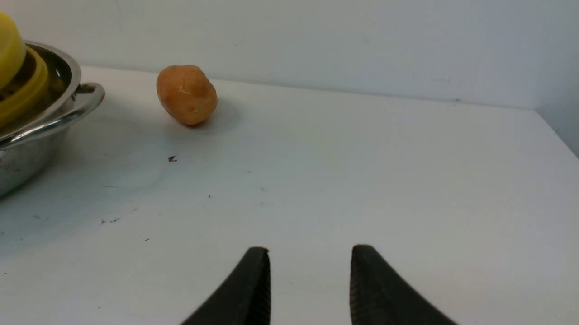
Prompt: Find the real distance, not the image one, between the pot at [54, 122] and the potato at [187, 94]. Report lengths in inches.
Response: 5.7 inches.

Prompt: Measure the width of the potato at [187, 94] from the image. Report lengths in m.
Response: 0.058 metres.

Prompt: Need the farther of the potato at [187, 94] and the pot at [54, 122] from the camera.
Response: The potato.

